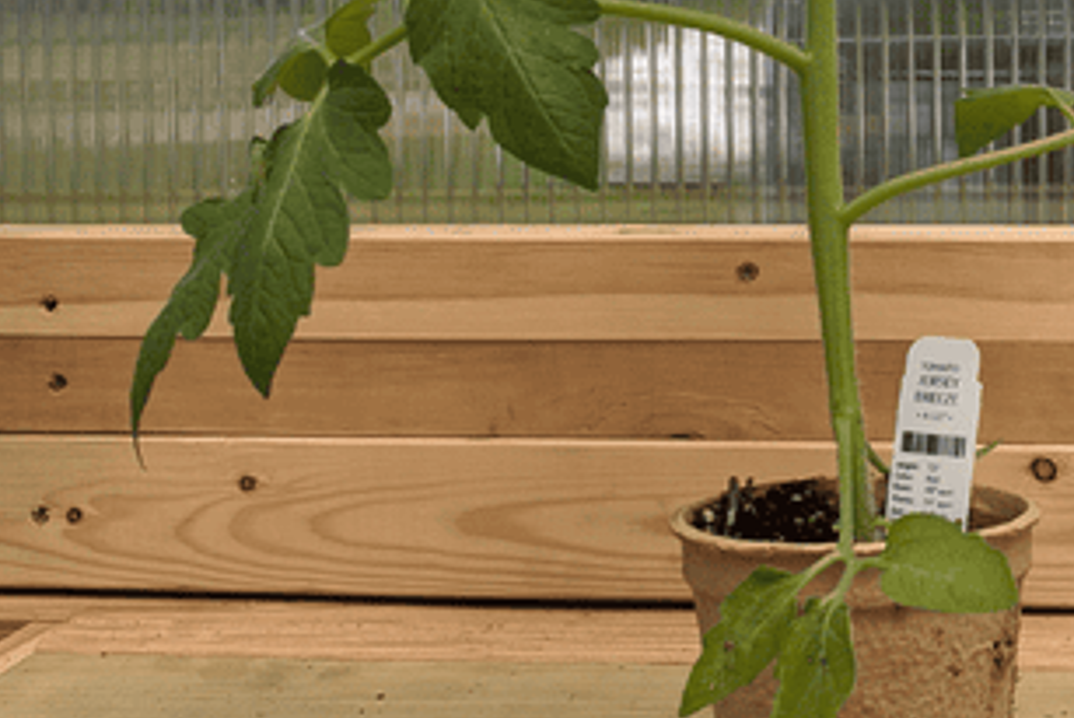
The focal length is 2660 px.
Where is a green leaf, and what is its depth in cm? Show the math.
Position in the image: (302, 215)
Edge pixels: (243, 369), (362, 71)
Size in the image = √((362 − 243)² + (369 − 71)²) = 321 px
True size ≈ 7.0 cm
Distance = focal length × true size ÷ size in the image = 2660 × 7.0 ÷ 321 = 58.0 cm
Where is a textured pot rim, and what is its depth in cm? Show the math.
Position in the image: (869, 548)
Edge pixels: (680, 537), (1040, 516)
Size in the image = √((1040 − 680)² + (537 − 516)²) = 361 px
True size ≈ 8.7 cm
Distance = focal length × true size ÷ size in the image = 2660 × 8.7 ÷ 361 = 64.1 cm
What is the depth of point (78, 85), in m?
0.844
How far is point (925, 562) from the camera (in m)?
0.586
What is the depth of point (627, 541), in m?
0.804
